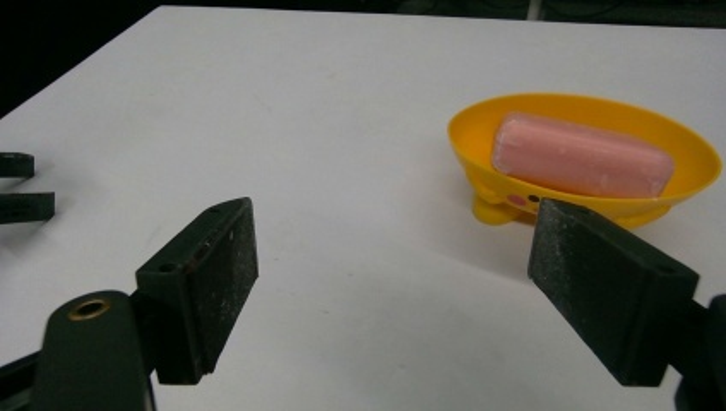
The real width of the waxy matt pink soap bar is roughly 31 millimeters.
